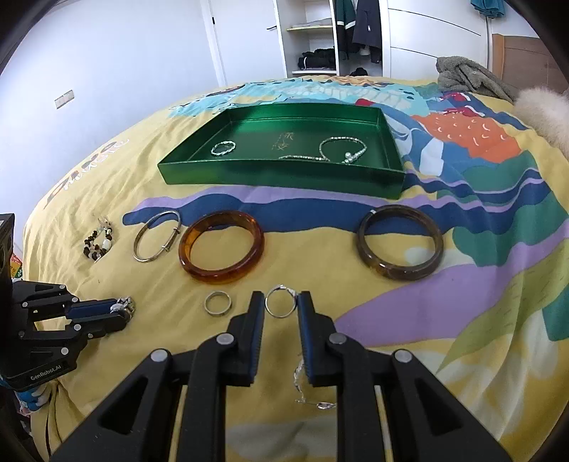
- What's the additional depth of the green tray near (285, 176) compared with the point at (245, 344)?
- 0.139 m
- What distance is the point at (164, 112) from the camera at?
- 0.733 m
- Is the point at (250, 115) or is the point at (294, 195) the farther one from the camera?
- the point at (250, 115)
